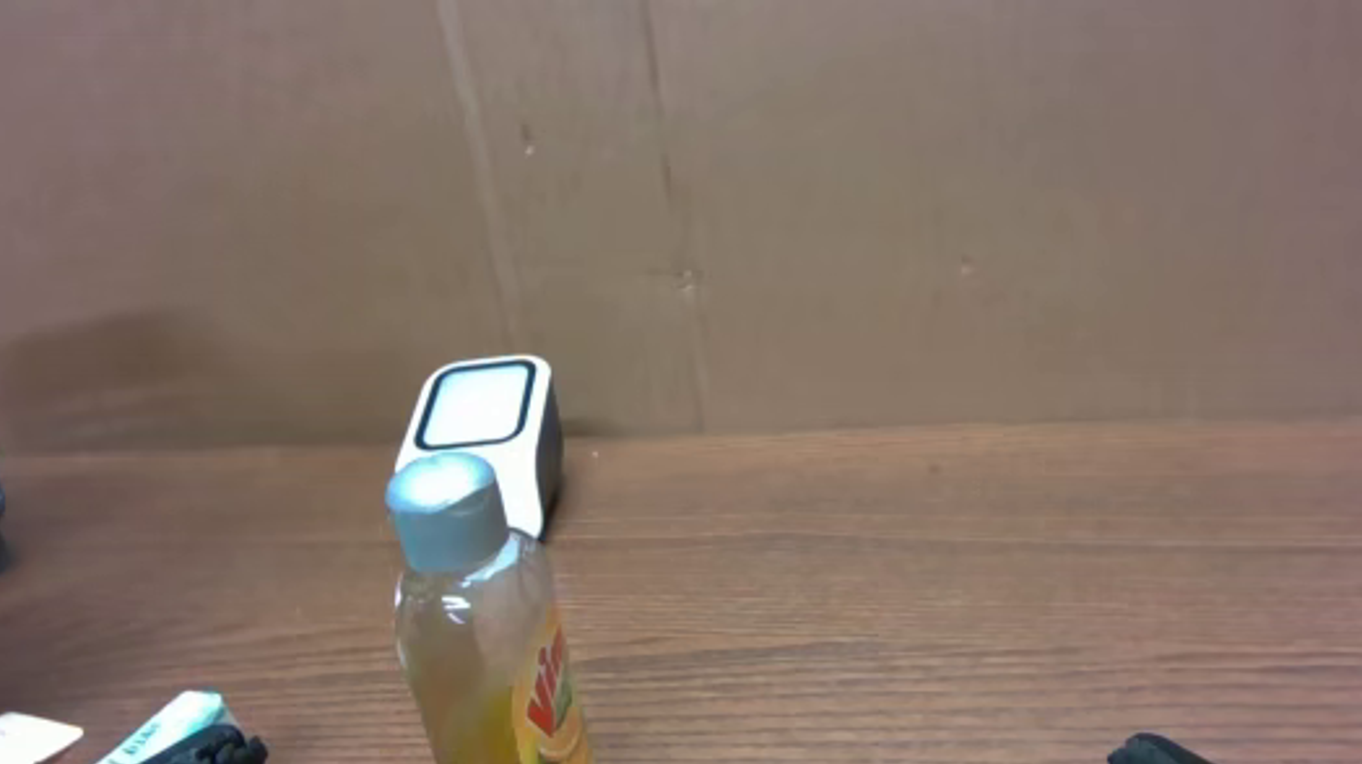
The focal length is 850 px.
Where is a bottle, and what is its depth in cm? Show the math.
Pixel: (479, 624)
Endpoints: (422, 712), (570, 672)
Size in the image = √((570 − 422)² + (712 − 672)²) = 153 px
True size ≈ 4.6 cm
Distance from the camera = focal length × true size ÷ size in the image = 850 × 4.6 ÷ 153 = 25.6 cm
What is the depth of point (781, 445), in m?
0.61
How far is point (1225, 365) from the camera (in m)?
0.55
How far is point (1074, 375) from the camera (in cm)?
57.7
